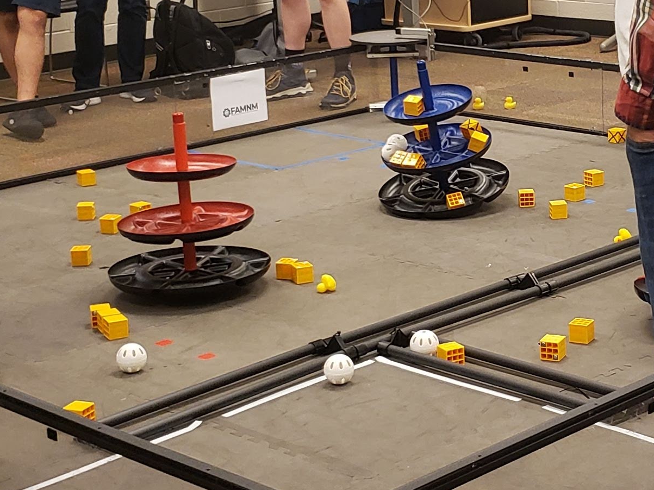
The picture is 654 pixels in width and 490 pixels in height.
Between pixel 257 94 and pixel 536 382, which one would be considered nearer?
pixel 536 382

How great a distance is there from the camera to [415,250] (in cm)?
400

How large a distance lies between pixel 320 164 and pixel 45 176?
0.86m

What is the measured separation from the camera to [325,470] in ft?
9.06

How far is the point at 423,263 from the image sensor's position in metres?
3.88

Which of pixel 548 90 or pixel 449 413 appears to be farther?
pixel 548 90

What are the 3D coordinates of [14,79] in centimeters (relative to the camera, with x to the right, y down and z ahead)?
(-119, -64, 600)

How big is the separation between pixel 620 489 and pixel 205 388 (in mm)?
893

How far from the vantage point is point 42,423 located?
8.21 feet

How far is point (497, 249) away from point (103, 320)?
3.46 ft

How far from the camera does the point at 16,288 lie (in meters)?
3.89

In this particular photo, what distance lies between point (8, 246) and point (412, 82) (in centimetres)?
155

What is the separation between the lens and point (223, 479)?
2177 millimetres

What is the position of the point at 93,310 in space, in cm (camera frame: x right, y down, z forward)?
(-53, 15, 356)

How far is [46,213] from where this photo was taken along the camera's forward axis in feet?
14.9

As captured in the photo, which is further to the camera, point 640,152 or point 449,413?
point 449,413

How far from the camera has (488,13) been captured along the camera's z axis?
774 centimetres

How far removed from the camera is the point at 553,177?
4641 millimetres

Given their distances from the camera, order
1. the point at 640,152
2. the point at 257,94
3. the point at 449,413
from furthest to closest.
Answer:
the point at 257,94 → the point at 449,413 → the point at 640,152

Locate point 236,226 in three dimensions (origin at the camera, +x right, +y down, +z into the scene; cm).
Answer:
(-21, -4, 368)

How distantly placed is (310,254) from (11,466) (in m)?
1.39

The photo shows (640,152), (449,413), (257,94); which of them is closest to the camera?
(640,152)

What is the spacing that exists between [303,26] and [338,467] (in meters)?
3.67
